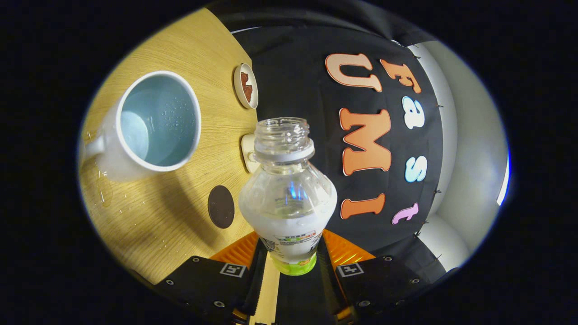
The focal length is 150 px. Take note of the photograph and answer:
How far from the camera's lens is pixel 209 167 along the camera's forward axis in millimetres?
278

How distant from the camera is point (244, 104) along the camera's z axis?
0.438 metres

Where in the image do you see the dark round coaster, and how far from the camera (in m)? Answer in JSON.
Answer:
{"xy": [221, 207], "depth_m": 0.292}

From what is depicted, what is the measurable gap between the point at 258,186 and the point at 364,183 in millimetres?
746

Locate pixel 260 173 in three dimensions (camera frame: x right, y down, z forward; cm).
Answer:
(-1.9, 0.4, 8.6)

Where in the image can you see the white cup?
(153,124)

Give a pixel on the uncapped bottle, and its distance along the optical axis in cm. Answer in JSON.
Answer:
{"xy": [287, 194], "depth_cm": 7.9}

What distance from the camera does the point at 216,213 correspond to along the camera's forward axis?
0.273 metres

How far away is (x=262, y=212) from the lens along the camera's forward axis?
77mm

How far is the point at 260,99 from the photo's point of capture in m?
0.623

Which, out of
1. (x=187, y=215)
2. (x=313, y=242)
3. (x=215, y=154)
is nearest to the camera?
(x=313, y=242)

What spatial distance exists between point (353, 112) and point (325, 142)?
0.232 meters

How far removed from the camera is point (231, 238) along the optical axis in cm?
29.8

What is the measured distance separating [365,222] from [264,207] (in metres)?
0.913

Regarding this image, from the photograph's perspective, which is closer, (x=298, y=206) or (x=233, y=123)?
(x=298, y=206)

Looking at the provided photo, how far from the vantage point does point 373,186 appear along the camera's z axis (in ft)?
2.361

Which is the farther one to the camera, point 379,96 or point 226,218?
point 379,96

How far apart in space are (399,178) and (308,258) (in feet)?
2.835

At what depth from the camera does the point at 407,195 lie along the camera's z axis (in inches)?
29.66

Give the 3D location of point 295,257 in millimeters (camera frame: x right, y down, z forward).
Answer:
(2, 88, 106)
